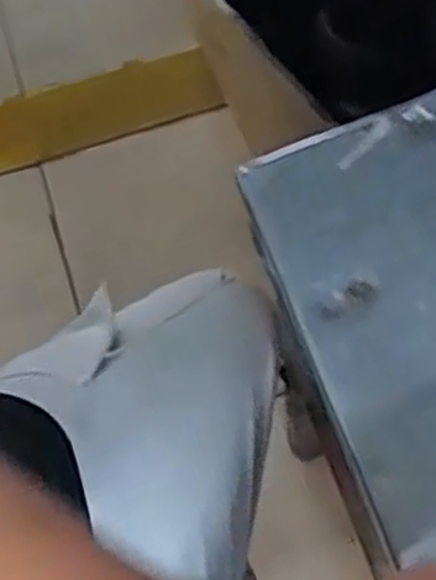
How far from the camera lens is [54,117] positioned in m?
1.154

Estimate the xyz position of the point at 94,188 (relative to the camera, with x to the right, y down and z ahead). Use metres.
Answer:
(-0.164, -0.139, 1.141)

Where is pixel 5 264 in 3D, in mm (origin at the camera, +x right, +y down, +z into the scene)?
(-278, -38, 1156)

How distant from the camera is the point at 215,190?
1.132 meters

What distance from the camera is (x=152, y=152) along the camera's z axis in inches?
44.60

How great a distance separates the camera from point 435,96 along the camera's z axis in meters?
0.348

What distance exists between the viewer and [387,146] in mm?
343

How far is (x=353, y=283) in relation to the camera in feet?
1.069

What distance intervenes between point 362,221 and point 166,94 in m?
0.847

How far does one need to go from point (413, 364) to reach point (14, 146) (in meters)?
0.921

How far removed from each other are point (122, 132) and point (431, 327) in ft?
2.870

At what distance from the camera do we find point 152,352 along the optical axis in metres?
0.508

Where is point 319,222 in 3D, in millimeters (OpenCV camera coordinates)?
(41, -27, 335)

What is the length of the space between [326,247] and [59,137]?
2.862 feet

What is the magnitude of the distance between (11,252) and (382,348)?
0.902 metres

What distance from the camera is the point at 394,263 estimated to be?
0.327m

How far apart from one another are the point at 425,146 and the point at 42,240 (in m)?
0.869

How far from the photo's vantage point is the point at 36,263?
3.799ft
